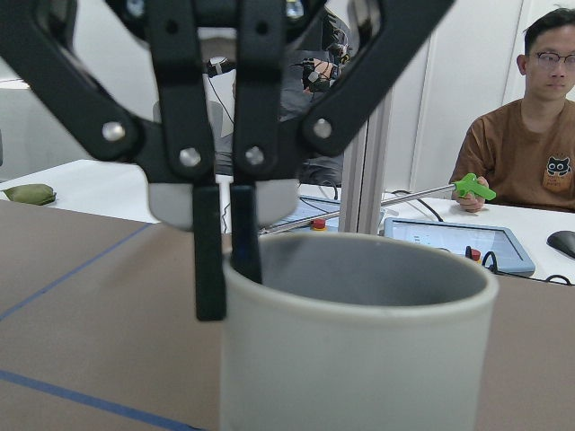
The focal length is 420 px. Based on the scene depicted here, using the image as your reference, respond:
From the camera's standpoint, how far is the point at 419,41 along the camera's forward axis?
124 millimetres

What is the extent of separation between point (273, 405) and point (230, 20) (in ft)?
0.358

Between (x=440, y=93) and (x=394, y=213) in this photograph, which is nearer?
(x=394, y=213)

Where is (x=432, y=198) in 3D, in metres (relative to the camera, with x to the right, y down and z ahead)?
(0.448, -0.048, 1.294)

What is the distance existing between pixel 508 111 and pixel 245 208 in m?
1.555

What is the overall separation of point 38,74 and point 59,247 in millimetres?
665

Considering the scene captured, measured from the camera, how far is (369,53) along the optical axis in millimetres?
124

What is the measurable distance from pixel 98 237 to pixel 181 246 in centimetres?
15.6

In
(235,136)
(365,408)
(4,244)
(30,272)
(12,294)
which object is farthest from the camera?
(4,244)

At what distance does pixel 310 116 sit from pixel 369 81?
0.021m

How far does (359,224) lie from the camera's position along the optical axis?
25.59 inches

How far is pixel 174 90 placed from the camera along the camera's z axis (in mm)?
121

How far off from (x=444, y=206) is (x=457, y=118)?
133.1 centimetres

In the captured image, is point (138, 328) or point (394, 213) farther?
point (394, 213)

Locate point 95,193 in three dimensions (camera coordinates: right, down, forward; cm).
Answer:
(-59.3, -6.4, 127.7)

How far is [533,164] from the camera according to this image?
54.53 inches

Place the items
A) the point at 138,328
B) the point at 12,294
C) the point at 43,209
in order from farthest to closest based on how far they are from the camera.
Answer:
the point at 43,209
the point at 12,294
the point at 138,328

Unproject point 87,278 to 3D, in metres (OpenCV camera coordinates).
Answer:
(-0.291, 0.094, 0.601)

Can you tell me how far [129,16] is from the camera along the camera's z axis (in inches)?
4.68

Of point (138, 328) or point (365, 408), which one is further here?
point (138, 328)

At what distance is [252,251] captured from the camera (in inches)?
5.18

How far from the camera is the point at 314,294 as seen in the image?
0.177 metres

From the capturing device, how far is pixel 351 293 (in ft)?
0.585
